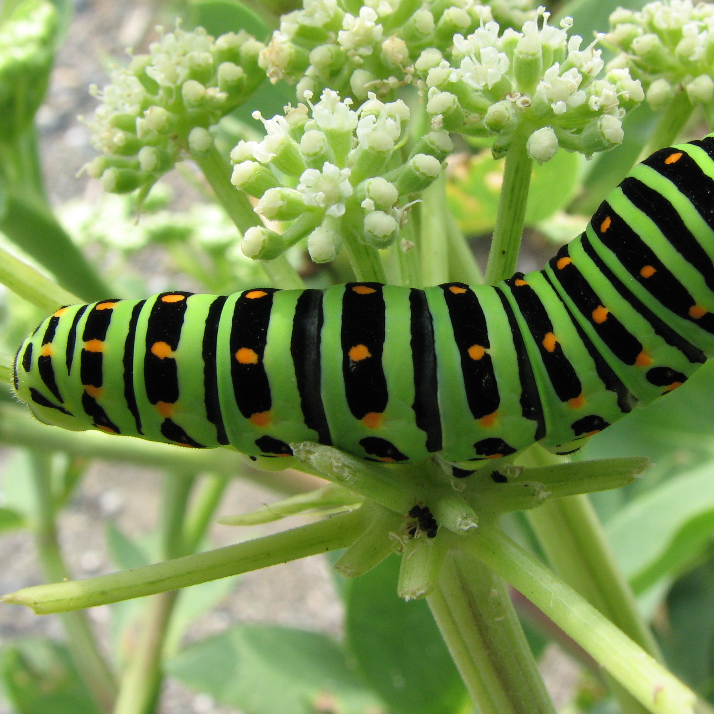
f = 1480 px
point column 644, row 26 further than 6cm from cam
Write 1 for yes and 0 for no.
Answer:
1
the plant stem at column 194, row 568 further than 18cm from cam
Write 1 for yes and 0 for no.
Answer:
0
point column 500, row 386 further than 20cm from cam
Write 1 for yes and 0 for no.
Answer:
0
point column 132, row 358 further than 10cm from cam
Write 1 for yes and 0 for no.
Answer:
0
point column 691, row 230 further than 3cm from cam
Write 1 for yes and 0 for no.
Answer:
1
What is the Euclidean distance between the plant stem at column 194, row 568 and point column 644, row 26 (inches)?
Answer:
roughly 1.7in
